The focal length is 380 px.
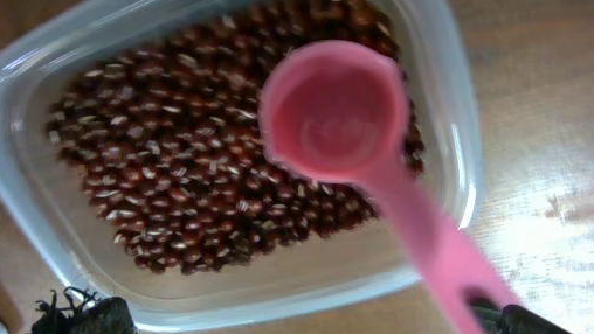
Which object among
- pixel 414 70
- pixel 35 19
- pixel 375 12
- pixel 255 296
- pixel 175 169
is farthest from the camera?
pixel 255 296

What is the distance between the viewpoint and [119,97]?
0.140m

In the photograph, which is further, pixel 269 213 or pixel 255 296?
pixel 255 296

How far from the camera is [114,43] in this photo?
0.449 ft

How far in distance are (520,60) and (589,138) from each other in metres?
0.051

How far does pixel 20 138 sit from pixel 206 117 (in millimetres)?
65

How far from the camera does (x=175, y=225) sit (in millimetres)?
158

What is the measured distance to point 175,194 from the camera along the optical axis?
0.153 meters

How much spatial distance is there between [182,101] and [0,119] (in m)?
0.059

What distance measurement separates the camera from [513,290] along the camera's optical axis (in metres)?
0.202

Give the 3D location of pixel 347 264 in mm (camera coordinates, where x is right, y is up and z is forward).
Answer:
(29, -56, 214)

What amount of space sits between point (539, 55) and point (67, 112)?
19.2cm

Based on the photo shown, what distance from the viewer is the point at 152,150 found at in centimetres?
14.7

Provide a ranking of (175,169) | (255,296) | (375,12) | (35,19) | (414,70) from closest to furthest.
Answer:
(375,12) → (175,169) → (414,70) → (35,19) → (255,296)

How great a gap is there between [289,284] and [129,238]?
0.099 m

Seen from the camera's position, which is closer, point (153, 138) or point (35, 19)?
point (153, 138)

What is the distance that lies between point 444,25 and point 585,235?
0.426 ft

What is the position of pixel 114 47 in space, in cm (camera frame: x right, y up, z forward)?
(-6.4, 4.2, 13.7)

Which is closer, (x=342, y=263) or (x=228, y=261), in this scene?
(x=228, y=261)

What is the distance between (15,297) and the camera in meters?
0.269

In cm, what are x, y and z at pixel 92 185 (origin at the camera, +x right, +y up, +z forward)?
(-8.1, -0.7, 15.4)

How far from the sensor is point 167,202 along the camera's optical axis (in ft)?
0.509

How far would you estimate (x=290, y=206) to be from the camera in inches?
6.23
